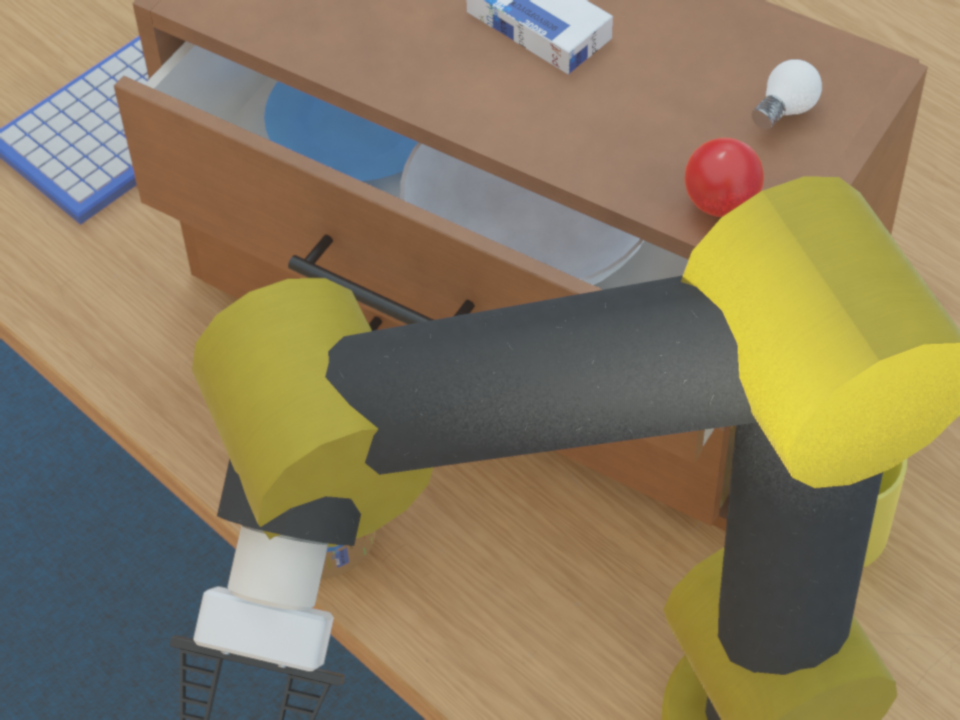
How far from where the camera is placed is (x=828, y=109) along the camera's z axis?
1.359 m

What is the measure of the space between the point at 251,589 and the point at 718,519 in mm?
466

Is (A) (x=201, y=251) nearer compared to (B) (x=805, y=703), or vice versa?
(B) (x=805, y=703)

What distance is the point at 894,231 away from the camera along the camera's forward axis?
1691 mm

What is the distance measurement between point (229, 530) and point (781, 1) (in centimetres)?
72.9

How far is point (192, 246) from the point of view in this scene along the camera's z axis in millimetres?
1645

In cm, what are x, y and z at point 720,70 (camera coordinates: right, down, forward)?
(16.4, -19.8, 138.3)

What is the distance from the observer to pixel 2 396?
96.44 inches

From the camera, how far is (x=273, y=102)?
155.1 centimetres

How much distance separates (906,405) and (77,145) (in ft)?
3.122

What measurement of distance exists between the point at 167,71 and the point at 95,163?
1.005ft

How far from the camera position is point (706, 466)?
1447 mm

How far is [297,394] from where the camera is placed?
3.722ft

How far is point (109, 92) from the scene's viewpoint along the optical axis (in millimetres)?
1784

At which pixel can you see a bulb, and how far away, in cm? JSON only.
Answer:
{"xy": [788, 93], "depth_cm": 133.1}

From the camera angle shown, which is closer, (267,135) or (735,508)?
(735,508)

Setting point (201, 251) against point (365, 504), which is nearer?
point (365, 504)

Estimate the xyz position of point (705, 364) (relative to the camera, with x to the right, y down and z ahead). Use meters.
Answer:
(0.115, 0.002, 1.029)
